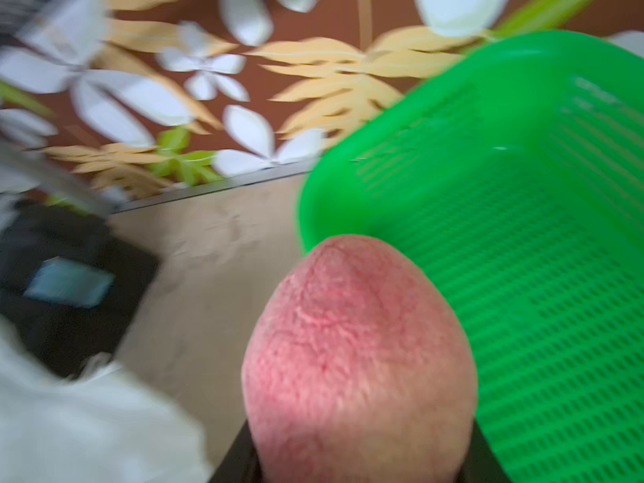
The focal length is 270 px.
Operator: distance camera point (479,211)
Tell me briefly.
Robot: Point (479,211) has a depth from the camera of 27.6 centimeters.
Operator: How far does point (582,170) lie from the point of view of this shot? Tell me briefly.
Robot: The depth at point (582,170) is 23.2 centimeters.
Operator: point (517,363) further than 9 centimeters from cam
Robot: yes
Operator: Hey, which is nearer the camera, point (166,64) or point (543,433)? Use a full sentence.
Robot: Comparing point (166,64) with point (543,433), the nearer to the camera is point (543,433).
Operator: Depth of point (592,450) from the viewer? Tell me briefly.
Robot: By my estimate, point (592,450) is 18.3 centimeters from the camera.
